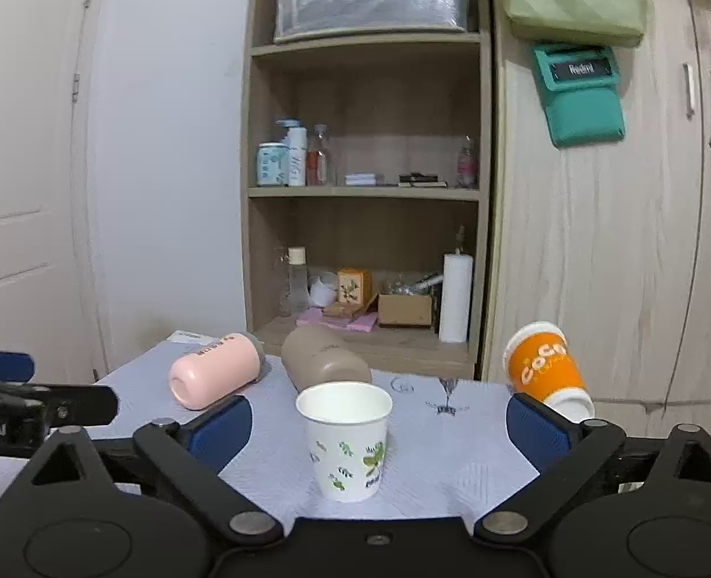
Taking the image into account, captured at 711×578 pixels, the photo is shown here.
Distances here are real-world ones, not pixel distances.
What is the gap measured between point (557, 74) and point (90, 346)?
166.4 centimetres

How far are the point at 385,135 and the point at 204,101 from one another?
0.608m

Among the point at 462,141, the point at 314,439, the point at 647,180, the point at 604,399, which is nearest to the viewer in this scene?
the point at 314,439

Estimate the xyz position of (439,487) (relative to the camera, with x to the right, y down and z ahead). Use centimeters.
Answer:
(6.8, 16.4, 32.2)

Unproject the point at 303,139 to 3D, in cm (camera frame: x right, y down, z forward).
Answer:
(-10.9, -31.0, 84.3)

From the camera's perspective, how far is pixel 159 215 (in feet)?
4.286

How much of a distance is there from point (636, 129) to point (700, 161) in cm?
13.9

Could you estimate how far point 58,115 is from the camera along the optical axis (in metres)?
1.106

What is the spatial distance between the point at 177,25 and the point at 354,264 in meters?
1.009

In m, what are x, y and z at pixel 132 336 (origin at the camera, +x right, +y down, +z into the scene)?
(-0.852, 0.174, 1.460)

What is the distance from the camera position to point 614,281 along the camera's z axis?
63.3 centimetres

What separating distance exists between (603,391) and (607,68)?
56.9 cm

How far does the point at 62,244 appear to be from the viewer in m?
1.233

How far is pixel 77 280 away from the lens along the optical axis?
1.321 metres

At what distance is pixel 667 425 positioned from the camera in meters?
0.656

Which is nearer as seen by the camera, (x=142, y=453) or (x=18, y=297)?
(x=142, y=453)

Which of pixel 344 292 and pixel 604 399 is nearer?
pixel 604 399

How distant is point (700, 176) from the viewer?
54.3 centimetres

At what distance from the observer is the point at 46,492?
0.053 meters

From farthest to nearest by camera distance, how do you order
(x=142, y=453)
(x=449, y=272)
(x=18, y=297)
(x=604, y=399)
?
(x=18, y=297), (x=449, y=272), (x=604, y=399), (x=142, y=453)

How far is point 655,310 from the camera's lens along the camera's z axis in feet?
2.036

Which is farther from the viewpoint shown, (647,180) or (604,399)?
(604,399)

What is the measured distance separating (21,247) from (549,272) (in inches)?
57.41
